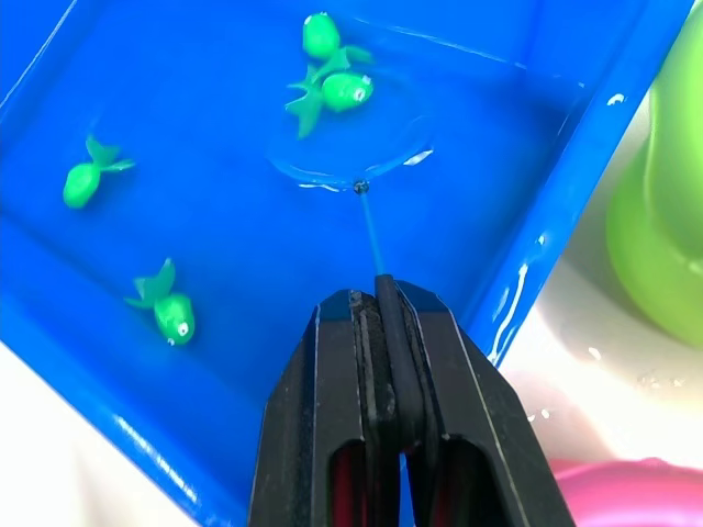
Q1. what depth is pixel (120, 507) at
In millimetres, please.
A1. 152 millimetres.

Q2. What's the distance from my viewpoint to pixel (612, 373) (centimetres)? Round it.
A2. 16 centimetres.

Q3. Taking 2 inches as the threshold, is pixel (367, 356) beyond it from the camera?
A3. Yes.

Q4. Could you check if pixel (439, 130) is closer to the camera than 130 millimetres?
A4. No.

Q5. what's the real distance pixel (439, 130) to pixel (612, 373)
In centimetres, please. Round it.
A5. 12 centimetres.

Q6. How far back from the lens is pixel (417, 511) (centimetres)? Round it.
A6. 6 centimetres.

